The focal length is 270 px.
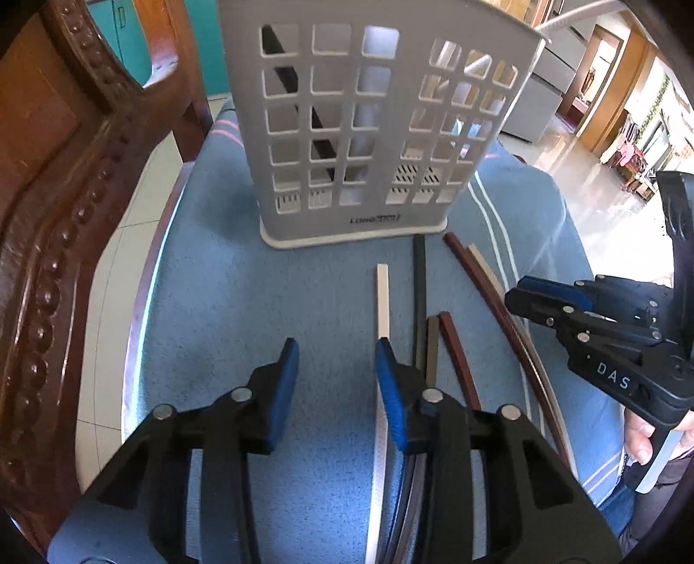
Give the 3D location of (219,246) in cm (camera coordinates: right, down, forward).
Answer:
(-7.0, -2.0, 14.8)

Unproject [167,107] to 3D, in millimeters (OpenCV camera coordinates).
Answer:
(-116, -118, 126)

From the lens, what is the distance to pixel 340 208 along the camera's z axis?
0.145 meters

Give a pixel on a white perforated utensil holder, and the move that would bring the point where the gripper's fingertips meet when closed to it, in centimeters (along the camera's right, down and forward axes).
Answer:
[347,126], offset (0.5, -9.8, -3.3)

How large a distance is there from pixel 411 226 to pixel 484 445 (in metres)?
0.141

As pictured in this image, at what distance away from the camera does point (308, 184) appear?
12.4 cm

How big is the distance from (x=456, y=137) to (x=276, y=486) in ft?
0.627

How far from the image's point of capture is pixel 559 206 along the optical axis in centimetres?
19.7

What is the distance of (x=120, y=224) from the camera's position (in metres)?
0.678

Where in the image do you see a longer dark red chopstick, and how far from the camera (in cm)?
(482,286), 16.1 cm

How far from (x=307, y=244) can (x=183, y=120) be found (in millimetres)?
167

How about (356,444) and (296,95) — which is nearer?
(296,95)

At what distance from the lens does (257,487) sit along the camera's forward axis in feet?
0.313

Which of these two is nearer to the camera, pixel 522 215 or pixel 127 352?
pixel 127 352

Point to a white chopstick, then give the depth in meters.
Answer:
[382, 299], 0.150 meters

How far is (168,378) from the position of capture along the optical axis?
104mm

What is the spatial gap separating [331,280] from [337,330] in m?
0.030

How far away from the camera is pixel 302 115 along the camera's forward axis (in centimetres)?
8.9

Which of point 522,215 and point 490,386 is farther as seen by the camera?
point 522,215

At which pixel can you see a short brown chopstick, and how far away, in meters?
(432, 347), 0.138 meters

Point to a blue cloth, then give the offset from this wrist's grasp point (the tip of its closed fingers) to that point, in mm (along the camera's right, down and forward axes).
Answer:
(226, 269), offset (-64, -41, 16)

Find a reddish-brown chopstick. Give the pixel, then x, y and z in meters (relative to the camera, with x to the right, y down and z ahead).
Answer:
(456, 352), at (0.068, 0.041, 0.137)

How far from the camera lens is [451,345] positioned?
0.139 metres
